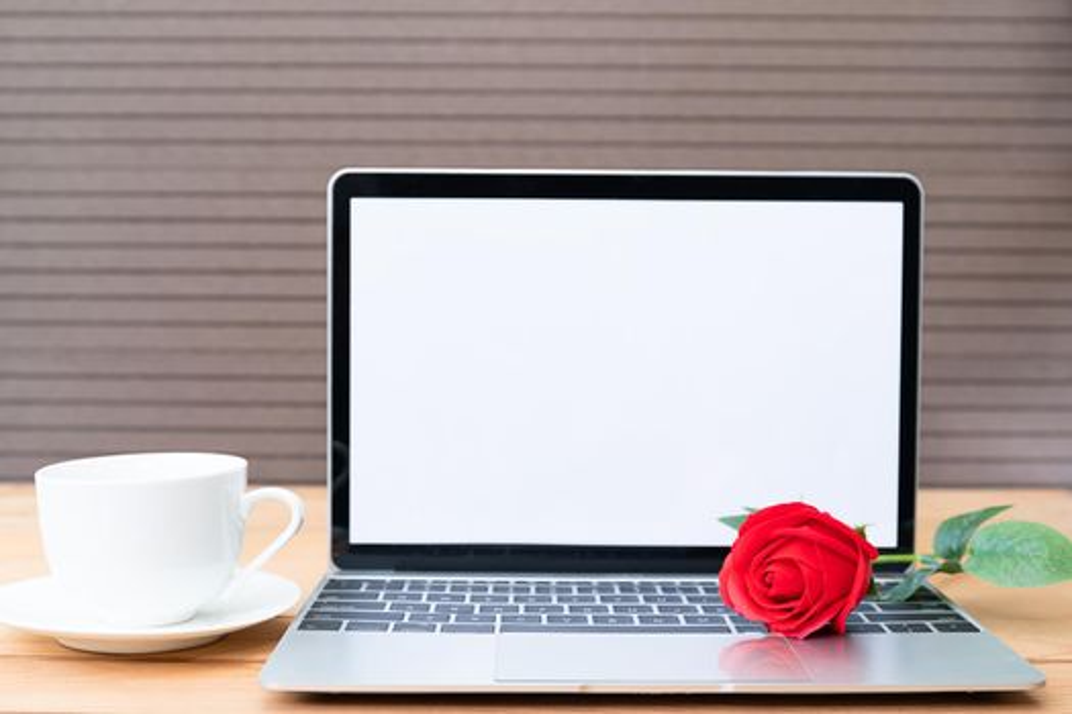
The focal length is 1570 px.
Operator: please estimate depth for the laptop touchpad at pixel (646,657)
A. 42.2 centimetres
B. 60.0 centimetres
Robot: B
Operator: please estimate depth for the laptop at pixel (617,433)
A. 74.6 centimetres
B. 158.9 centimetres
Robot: A
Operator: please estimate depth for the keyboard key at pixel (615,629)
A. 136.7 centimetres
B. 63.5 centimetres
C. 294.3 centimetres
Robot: B
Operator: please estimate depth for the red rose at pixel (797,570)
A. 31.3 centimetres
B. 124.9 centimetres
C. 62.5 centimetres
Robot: C
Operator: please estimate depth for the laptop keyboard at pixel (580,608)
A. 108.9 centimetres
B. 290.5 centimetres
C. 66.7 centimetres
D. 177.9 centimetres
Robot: C
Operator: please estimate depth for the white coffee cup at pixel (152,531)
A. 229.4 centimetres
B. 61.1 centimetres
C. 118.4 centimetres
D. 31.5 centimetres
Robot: B
